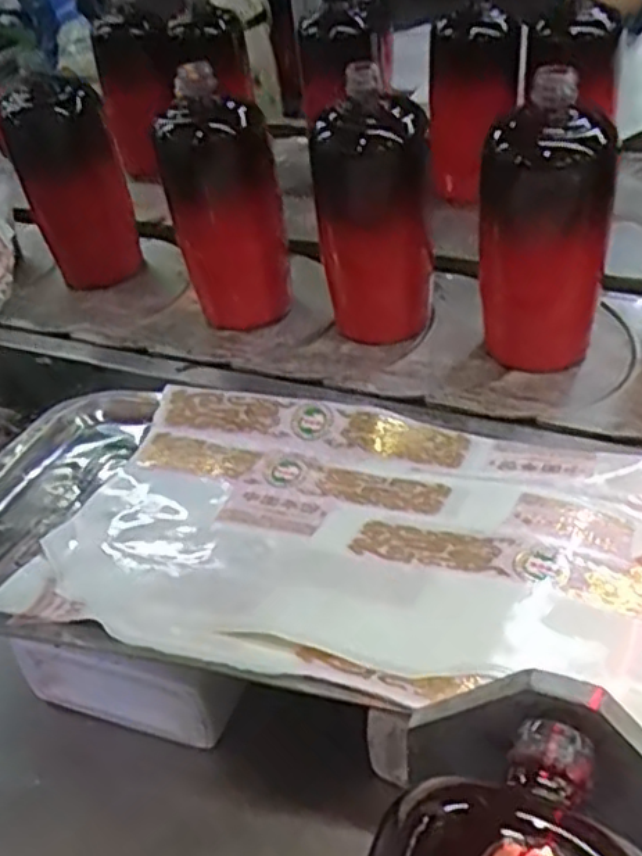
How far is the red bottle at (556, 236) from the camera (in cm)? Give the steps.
Edge pixels: (560, 66), (526, 371)
Physical span ≈ 19.9 cm
Span in pixels = √((560 − 526)² + (371 − 66)²) = 307 px
Focal length ≈ 820 px
Distance from the camera = focal length × physical span ÷ span in pixels = 820 × 19.9 ÷ 307 = 53.2 cm
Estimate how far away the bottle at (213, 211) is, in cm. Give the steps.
Edge pixels: (196, 61), (249, 330)
Physical span ≈ 21.2 cm
Span in pixels = √((249 − 196)² + (330 − 61)²) = 274 px
Distance from the camera = focal length × physical span ÷ span in pixels = 820 × 21.2 ÷ 274 = 63.4 cm
